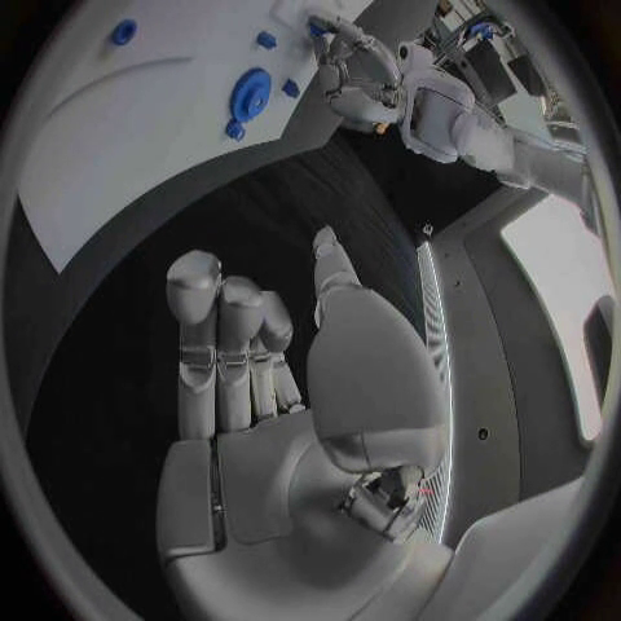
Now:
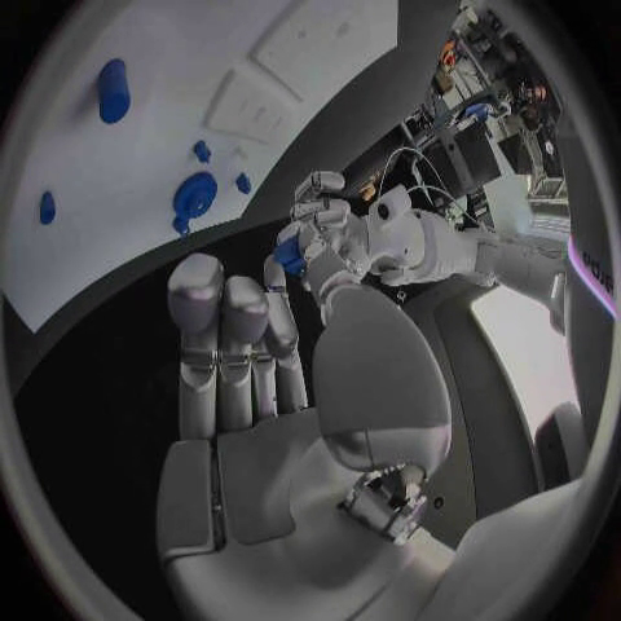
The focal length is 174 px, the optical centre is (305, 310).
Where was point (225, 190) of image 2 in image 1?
[277, 93]
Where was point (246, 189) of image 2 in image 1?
[294, 95]
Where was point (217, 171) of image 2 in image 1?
[273, 69]
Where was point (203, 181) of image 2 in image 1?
[261, 76]
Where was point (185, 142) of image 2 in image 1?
[252, 27]
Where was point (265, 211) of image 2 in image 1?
[299, 136]
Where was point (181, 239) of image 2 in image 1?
[228, 156]
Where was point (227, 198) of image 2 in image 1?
[273, 107]
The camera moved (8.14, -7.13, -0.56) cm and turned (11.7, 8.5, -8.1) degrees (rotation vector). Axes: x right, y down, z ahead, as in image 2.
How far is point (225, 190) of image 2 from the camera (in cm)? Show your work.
In image 1: (277, 93)
Lens distortion: too large to triangulate
Estimated depth ≈ 23.2 cm
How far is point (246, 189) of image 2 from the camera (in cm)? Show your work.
In image 1: (294, 95)
Lens distortion: too large to triangulate
Estimated depth ≈ 23.4 cm
